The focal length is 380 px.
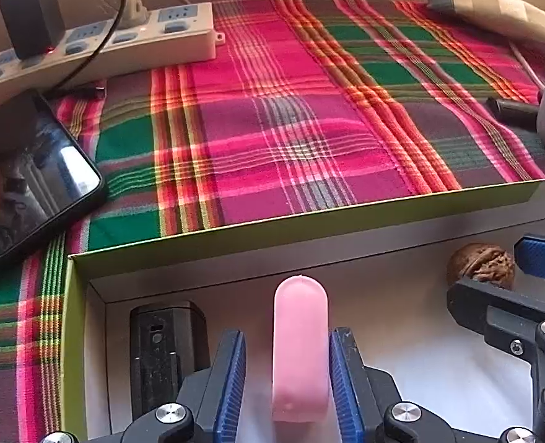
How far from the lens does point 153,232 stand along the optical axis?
0.17 m

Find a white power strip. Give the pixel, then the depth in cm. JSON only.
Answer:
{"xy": [88, 64], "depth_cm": 24.9}

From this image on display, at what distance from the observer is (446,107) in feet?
0.79

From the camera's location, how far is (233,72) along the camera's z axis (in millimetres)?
261

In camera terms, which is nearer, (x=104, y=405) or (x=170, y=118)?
(x=104, y=405)

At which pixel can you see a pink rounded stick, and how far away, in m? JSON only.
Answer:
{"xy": [299, 349], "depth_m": 0.112}

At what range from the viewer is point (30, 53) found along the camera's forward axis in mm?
248

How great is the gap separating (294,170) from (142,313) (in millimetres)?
107

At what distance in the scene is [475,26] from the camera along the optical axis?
34.8cm

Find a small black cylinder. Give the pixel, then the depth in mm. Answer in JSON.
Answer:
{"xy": [512, 109], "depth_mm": 234}

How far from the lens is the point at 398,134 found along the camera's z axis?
21.8 cm

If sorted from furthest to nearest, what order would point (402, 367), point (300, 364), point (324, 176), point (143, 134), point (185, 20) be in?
point (185, 20) > point (143, 134) > point (324, 176) > point (402, 367) > point (300, 364)

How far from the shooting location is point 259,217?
0.17 metres

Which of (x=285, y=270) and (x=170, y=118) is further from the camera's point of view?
(x=170, y=118)

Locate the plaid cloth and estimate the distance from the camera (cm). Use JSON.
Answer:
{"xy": [286, 119], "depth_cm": 21.8}

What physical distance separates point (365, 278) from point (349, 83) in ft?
0.52

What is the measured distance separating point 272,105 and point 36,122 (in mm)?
158

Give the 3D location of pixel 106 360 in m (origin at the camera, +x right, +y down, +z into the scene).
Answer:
(-0.064, 0.052, 0.129)

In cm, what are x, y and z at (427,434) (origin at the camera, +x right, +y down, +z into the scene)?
(3.3, 4.5, 6.7)

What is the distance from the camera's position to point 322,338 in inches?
4.51

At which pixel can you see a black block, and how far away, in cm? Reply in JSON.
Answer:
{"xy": [161, 354], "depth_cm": 11.2}

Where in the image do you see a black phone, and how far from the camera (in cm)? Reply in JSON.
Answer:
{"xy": [33, 181], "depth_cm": 18.1}

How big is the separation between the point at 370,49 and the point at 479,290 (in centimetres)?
24.9
